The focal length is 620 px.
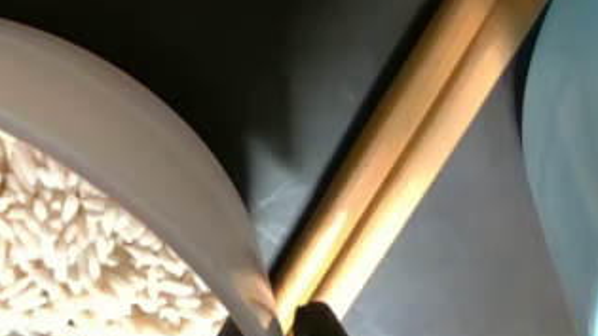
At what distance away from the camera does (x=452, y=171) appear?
11.8 centimetres

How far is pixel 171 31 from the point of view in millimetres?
97

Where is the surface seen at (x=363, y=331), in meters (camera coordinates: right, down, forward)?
(0.014, 0.035, 0.138)

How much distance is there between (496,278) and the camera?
134mm

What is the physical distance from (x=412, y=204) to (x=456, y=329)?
0.135 feet

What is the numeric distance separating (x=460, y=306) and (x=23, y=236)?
90 millimetres

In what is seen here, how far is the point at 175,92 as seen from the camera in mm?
103

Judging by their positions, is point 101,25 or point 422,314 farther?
point 422,314

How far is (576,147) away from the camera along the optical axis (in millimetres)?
81

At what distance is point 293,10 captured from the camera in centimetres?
9.8

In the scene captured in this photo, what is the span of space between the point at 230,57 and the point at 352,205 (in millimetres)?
35

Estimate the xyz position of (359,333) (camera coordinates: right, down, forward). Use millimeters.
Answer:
(13, 36, 138)

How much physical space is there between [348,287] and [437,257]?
20mm

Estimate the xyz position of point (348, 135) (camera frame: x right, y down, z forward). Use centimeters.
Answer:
(0.9, -0.6, 11.1)

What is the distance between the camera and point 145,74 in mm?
100

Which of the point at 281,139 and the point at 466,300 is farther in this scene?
the point at 466,300

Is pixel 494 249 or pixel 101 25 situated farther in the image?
pixel 494 249

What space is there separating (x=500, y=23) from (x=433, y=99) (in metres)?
0.016

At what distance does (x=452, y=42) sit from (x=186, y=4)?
0.142 ft

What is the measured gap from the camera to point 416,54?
103 millimetres

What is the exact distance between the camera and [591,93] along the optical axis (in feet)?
0.260
